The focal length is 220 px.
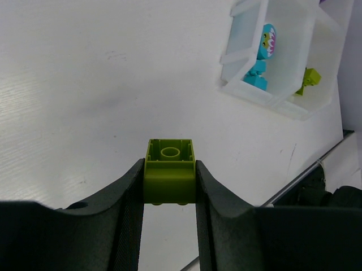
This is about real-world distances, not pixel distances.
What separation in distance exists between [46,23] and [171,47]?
0.170m

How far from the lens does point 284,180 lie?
52.8cm

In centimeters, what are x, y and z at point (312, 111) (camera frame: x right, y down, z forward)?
(27.9, -5.3, 46.5)

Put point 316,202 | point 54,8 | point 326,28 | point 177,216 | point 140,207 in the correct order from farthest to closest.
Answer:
point 316,202, point 326,28, point 177,216, point 54,8, point 140,207

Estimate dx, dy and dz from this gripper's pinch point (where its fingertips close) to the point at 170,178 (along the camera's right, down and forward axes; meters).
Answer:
(0.000, 0.006, -0.024)

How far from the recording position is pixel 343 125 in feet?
2.205

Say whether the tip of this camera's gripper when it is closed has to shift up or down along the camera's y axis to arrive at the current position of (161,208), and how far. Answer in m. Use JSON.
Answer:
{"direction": "down", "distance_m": 0.102}

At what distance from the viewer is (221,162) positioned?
42.4 centimetres

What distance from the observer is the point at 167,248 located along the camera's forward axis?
38.7cm

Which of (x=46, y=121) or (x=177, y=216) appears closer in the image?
(x=46, y=121)

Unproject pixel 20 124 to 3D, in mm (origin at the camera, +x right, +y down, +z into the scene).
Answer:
(-192, -14, 263)

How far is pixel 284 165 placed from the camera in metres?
0.521

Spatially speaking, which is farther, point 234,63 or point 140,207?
point 234,63

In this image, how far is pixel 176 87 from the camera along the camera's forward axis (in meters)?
0.359

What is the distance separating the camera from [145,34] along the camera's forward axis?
32.4 cm

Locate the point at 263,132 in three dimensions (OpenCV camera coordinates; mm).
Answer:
(177, -10, 471)

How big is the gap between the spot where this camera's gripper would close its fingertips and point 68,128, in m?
0.201

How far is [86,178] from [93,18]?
0.216 meters

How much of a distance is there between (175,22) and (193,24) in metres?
0.035

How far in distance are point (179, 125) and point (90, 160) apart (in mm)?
150

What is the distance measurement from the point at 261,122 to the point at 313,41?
0.213m

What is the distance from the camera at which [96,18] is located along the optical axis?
0.950ft

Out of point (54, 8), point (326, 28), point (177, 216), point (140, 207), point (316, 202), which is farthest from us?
point (316, 202)

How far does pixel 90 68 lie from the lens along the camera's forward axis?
293 mm

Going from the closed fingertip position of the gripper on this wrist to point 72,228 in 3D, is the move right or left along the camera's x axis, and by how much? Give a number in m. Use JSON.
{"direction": "left", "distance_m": 0.017}

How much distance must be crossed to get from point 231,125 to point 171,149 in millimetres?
290

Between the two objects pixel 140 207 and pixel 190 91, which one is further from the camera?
pixel 190 91
